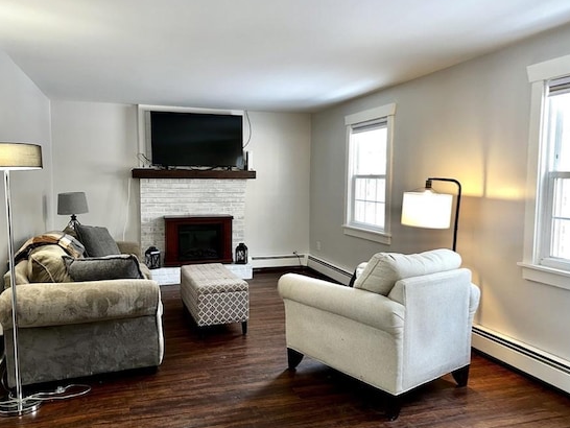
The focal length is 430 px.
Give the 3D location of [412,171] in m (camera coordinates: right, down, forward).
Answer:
(1.27, -0.42, 4.39)

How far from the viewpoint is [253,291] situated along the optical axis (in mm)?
5460

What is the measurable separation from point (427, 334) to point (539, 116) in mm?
1706

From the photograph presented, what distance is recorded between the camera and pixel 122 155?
5834 mm

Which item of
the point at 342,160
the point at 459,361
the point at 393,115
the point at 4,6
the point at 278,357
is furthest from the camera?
the point at 342,160

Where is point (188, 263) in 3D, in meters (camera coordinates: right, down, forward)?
(-1.33, 0.68, 5.92)

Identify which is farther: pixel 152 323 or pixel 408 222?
pixel 408 222

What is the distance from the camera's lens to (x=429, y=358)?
271 centimetres

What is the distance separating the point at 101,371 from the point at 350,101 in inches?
164

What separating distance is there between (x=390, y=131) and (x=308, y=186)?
228 cm

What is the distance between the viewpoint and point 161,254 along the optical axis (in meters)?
5.91

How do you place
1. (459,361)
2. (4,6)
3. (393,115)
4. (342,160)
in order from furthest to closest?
(342,160), (393,115), (459,361), (4,6)

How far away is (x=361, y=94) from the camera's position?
5.14m

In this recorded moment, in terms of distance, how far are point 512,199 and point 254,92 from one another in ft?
9.68

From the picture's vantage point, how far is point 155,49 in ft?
11.0

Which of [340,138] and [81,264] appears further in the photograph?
[340,138]

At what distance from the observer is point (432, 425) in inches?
99.4

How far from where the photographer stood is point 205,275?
4.17 meters

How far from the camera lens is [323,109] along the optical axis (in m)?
6.17

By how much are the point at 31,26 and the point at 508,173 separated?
3520 millimetres

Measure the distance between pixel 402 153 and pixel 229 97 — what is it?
2196 mm

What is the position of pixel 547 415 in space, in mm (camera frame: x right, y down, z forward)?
(1559, 1202, 2649)
